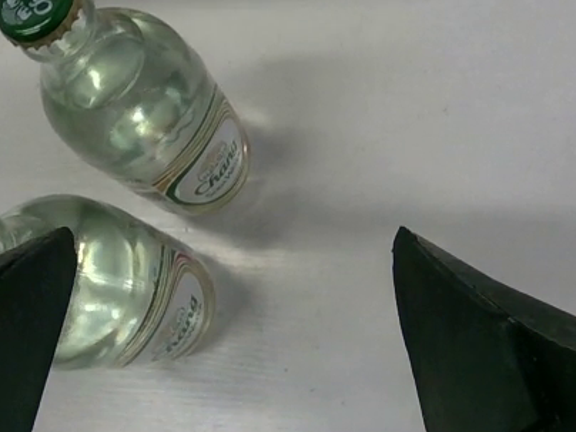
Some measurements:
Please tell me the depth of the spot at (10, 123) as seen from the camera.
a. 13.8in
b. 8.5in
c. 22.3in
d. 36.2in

a

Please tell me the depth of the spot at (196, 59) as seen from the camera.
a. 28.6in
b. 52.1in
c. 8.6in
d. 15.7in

c

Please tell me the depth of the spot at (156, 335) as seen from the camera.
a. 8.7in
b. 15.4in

a

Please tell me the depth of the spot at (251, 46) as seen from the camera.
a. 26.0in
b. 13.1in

b

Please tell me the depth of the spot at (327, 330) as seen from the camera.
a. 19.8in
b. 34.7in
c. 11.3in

c

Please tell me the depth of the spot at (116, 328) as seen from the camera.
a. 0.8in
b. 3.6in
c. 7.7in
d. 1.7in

c

